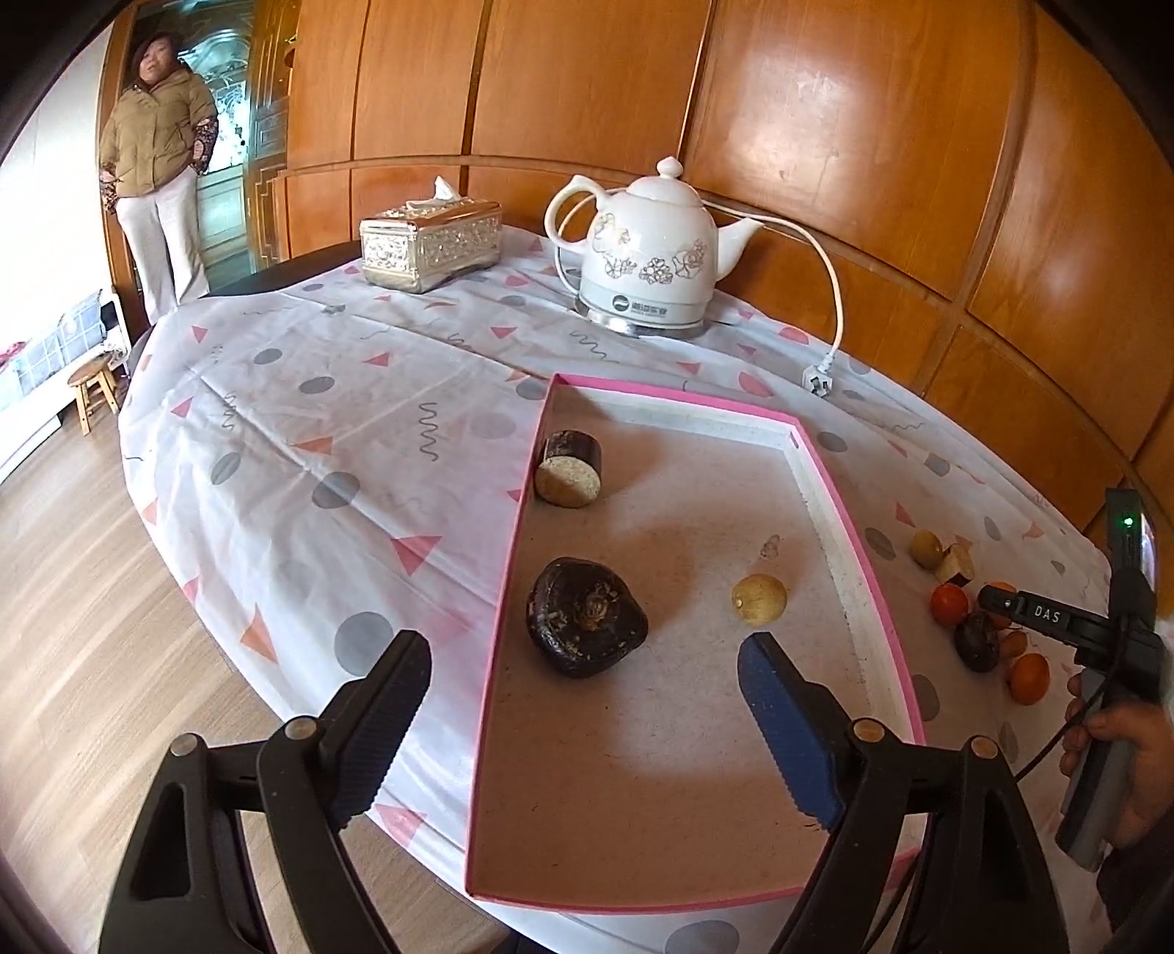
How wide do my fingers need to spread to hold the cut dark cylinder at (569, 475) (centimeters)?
Something like 3.3 centimeters.

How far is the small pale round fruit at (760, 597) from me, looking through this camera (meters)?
Somewhere near 0.192 meters.

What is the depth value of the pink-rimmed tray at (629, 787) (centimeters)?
Roughly 14.7 centimeters from the viewpoint.

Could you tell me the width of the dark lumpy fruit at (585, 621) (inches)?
1.7 inches

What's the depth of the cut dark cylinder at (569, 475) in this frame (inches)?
Approximately 9.0 inches.

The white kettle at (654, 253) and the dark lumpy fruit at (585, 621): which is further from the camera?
The white kettle is further away.

